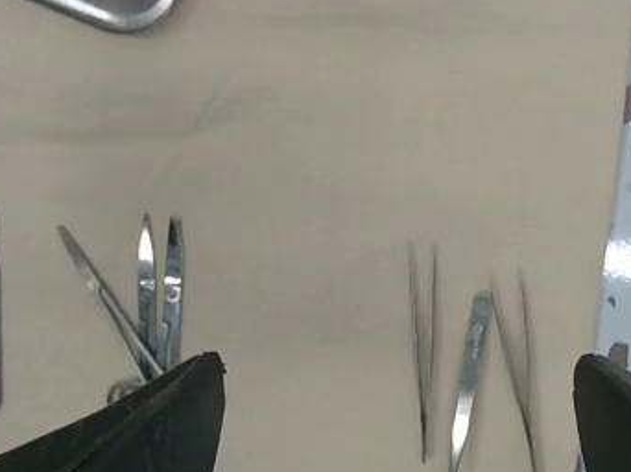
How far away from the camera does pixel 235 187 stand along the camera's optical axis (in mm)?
405

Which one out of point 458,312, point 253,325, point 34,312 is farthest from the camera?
point 34,312

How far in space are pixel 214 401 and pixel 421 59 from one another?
0.855ft

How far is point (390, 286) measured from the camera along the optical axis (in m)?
0.397

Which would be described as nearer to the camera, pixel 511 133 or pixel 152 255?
pixel 511 133

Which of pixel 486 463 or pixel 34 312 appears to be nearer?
pixel 486 463

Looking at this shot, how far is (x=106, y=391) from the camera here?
46.1 centimetres

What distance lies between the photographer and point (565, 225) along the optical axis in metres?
0.366

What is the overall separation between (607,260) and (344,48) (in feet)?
0.573

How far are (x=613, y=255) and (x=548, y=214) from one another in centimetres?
4.1

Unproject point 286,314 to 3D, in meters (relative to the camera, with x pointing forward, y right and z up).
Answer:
(0.417, -0.015, -0.045)

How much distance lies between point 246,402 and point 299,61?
0.200m

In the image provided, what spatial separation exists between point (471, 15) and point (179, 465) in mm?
290

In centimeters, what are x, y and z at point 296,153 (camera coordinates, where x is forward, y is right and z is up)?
(39.2, -0.9, 4.3)

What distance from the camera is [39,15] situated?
16.09 inches

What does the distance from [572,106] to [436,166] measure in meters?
0.074

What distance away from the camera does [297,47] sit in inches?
14.87

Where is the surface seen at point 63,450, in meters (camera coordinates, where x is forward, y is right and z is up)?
(0.096, -0.032, -0.028)

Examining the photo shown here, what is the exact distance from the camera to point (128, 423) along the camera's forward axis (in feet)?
0.349

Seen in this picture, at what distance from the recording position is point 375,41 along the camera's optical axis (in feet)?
1.206

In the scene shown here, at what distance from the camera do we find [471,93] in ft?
1.188

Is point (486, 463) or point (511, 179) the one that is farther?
point (486, 463)

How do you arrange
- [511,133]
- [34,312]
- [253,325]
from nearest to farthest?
[511,133] → [253,325] → [34,312]
